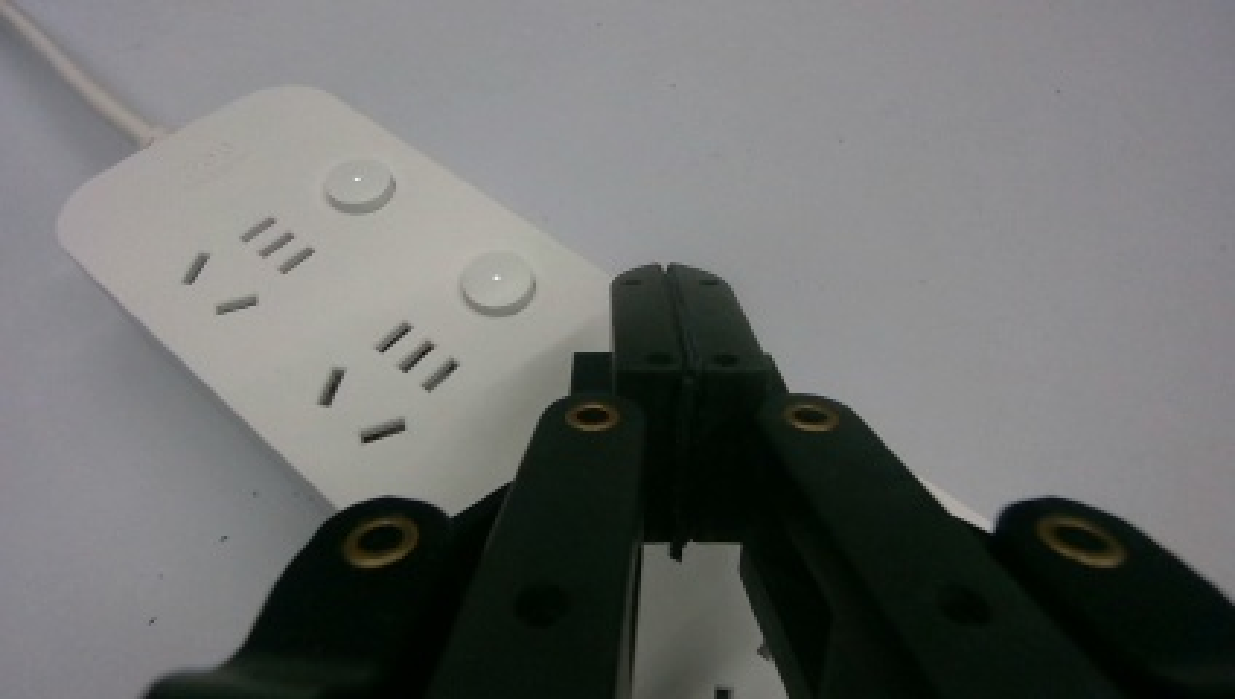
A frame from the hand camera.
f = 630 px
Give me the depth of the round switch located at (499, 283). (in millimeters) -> ~125 millimeters
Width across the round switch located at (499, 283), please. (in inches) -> ~0.5 inches
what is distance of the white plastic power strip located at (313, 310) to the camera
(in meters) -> ~0.122 meters
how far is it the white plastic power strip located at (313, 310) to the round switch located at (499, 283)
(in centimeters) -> ~3.6 centimeters
